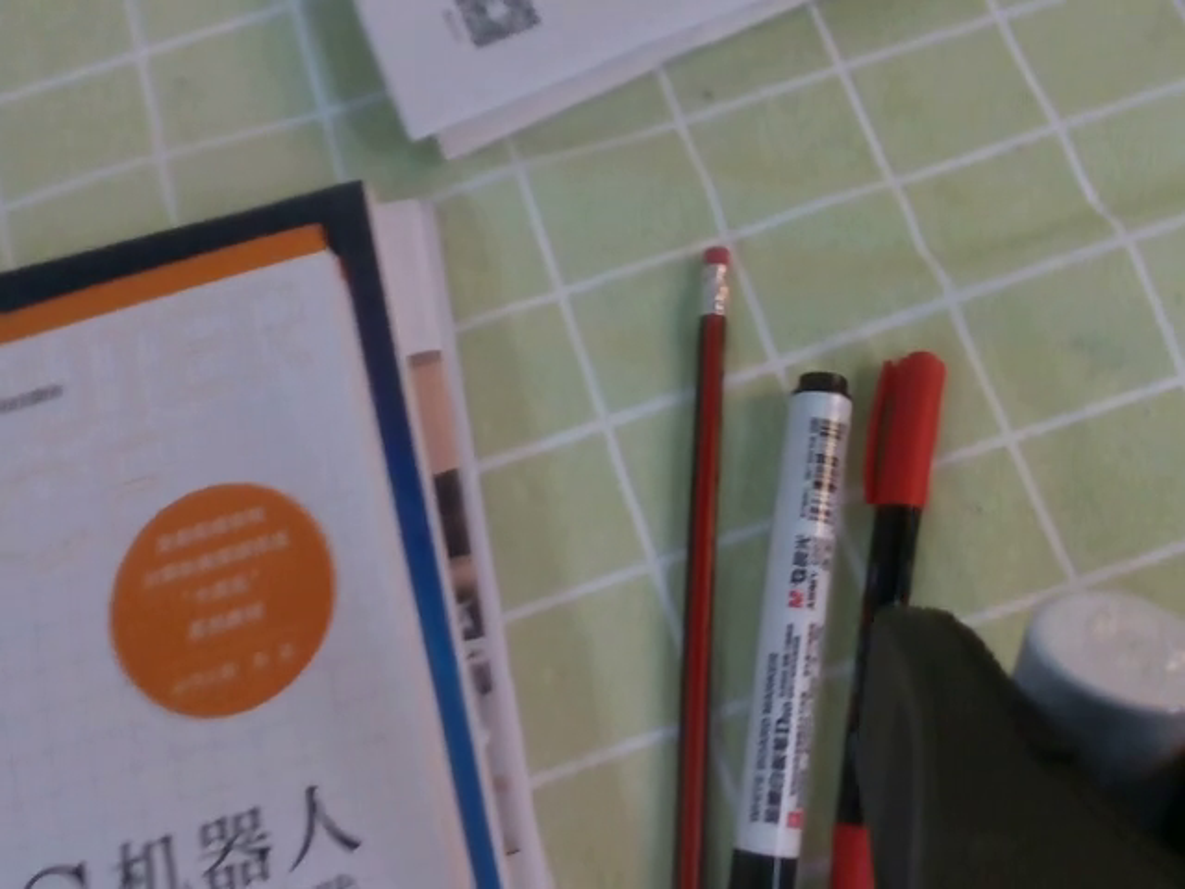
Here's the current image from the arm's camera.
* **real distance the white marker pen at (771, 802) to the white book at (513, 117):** 7 inches
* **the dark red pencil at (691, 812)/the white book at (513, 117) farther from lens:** the white book
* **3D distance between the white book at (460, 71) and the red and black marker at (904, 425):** 6 inches
